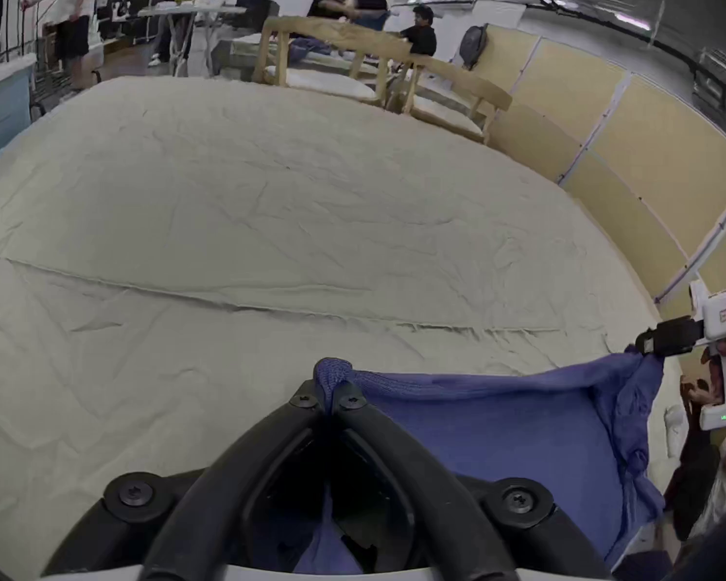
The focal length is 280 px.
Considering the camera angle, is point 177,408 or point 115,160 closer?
point 177,408

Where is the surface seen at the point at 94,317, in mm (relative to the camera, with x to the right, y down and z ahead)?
(-219, 31, 155)

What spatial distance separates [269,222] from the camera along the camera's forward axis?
11.24 inches

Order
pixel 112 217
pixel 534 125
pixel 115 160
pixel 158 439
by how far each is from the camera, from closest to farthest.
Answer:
pixel 158 439 → pixel 112 217 → pixel 115 160 → pixel 534 125

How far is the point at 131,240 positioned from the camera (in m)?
0.206

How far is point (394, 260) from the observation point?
31.7cm

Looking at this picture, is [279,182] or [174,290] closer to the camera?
[174,290]

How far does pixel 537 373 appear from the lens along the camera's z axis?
0.291 meters

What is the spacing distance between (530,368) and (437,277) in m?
0.163

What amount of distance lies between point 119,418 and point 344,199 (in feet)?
1.130

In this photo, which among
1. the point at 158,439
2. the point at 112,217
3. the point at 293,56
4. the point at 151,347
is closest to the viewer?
the point at 158,439

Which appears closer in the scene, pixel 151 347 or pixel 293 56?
pixel 151 347

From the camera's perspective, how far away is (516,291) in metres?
0.371

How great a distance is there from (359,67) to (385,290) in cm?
142.1

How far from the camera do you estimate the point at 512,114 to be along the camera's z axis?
5.959 feet

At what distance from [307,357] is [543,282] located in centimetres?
41.6

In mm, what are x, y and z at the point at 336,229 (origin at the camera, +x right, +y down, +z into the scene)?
(-31, -71, 314)

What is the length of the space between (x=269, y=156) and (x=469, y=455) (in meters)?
0.441

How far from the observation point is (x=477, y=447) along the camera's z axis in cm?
20.5

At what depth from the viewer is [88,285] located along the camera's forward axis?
0.538 feet

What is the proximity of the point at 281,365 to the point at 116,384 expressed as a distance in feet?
0.431

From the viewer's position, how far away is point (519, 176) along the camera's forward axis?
2.614 ft

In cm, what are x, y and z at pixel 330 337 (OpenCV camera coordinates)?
(-2.7, 4.1, 23.3)
